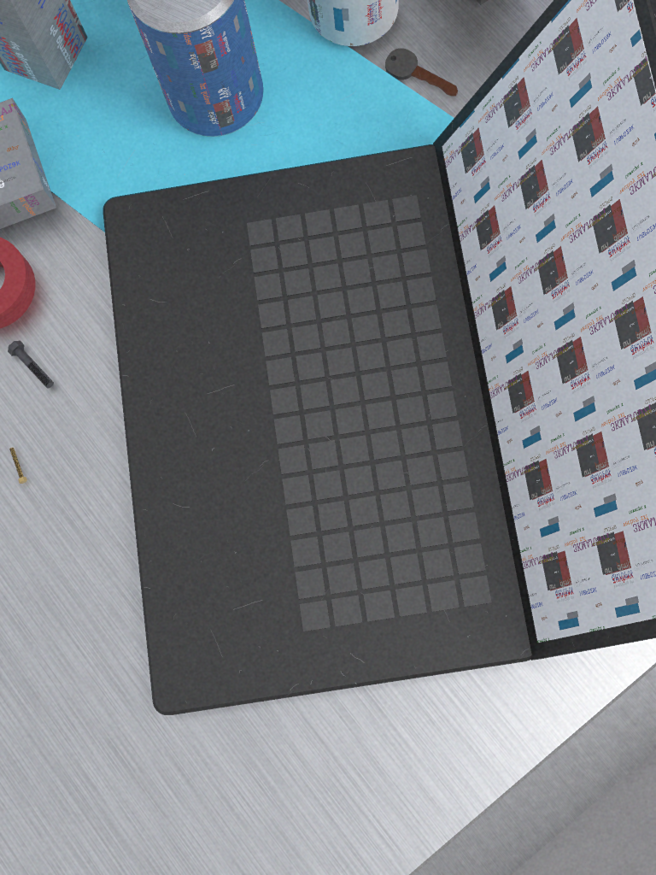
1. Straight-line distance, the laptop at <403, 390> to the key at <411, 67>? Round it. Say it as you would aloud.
Twenty-three centimetres
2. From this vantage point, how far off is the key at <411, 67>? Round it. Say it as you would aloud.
Seventy-one centimetres
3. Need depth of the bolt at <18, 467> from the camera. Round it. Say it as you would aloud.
Sixty-six centimetres
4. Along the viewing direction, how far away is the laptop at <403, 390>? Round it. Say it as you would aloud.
Sixty-five centimetres
